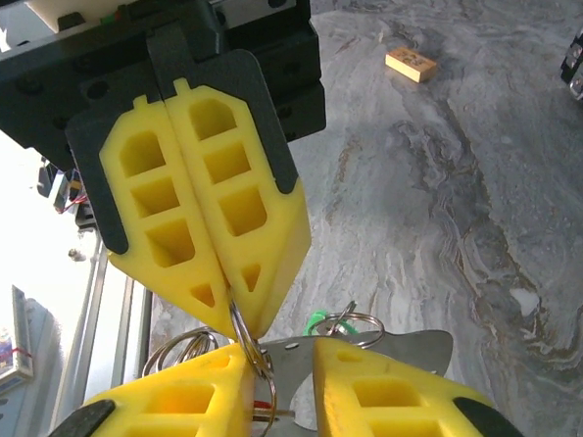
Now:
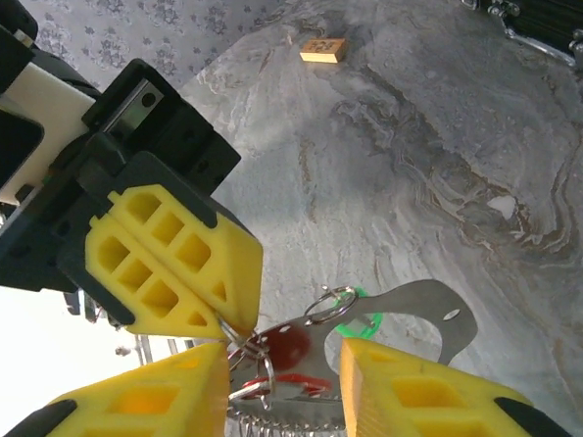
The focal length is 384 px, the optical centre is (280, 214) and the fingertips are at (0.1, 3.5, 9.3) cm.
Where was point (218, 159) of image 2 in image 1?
[304, 115]
